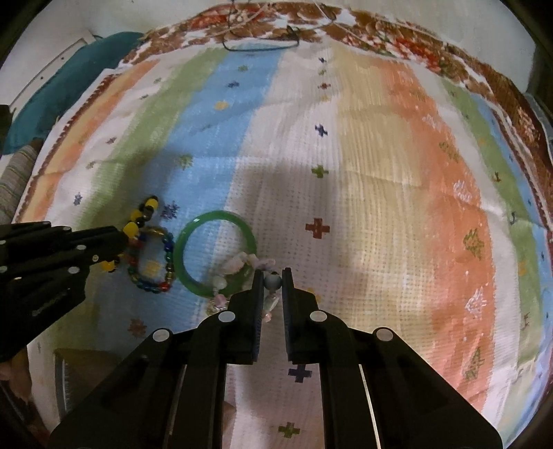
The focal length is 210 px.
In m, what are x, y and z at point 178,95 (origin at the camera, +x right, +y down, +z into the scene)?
(-0.162, -0.216, 0.279)

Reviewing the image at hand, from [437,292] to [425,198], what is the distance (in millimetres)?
96

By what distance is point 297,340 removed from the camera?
0.235ft

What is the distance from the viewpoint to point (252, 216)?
0.592 ft

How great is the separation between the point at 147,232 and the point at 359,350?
0.20 meters

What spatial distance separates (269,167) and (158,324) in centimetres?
17.6

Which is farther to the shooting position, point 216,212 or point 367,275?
point 216,212

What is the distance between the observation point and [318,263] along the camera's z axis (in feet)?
0.53

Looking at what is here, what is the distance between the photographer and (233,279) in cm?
15.9

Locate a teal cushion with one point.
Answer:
(86,76)

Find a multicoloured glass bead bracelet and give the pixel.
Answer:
[152,263]

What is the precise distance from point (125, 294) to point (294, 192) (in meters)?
0.19

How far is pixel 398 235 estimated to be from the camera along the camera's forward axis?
0.17 meters

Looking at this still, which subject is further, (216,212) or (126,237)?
(216,212)

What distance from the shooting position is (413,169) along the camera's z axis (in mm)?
196

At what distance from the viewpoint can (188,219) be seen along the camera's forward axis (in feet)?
0.60

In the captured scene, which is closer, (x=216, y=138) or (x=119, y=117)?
(x=216, y=138)

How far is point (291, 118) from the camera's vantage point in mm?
224

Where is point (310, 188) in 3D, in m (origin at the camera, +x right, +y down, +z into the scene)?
(0.031, -0.033, 0.189)
